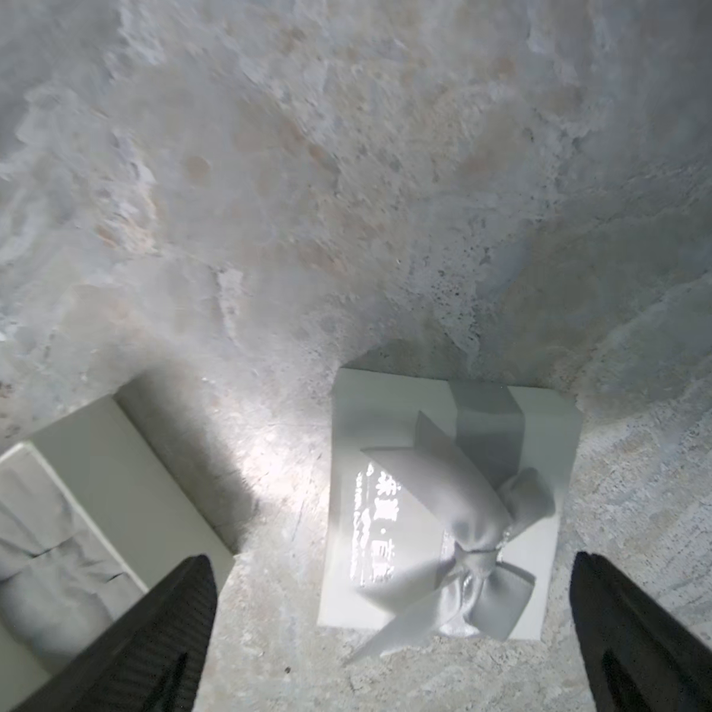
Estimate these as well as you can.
Operator question: is the box at column 511, row 426 to the gripper's left in this view?

No.

Work out whether, in its camera frame, the gripper shifts up or down to point straight at the box at column 511, row 426.

Up.

Determine the axial distance between the fingertips and the box at column 511, row 426.

33 mm.

